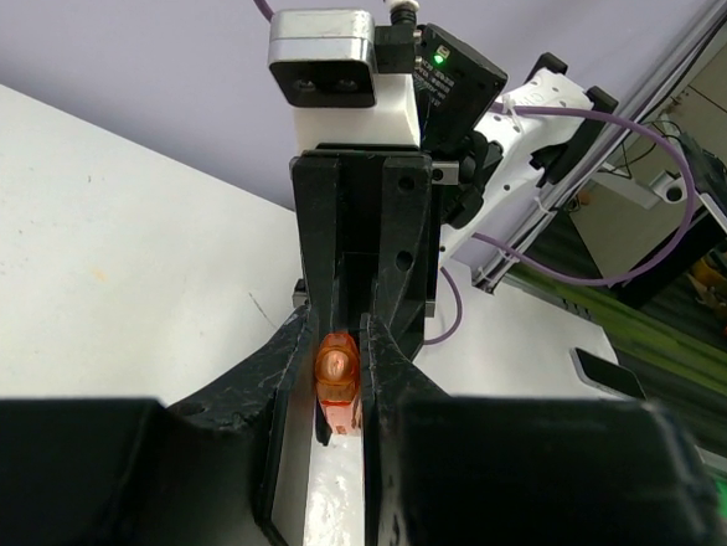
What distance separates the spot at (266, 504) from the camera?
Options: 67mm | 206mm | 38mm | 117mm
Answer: 67mm
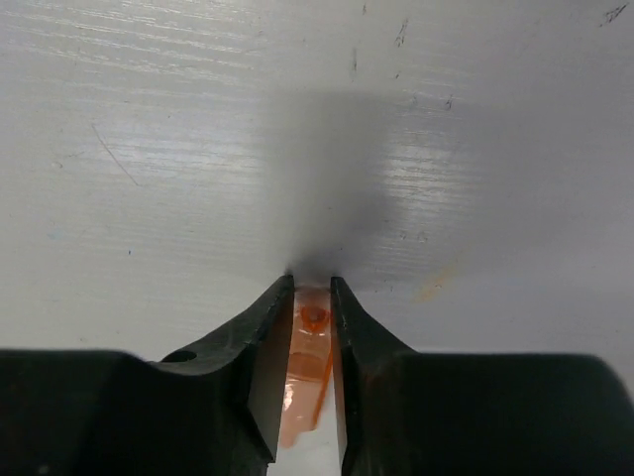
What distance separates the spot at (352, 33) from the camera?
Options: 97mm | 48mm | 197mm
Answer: 97mm
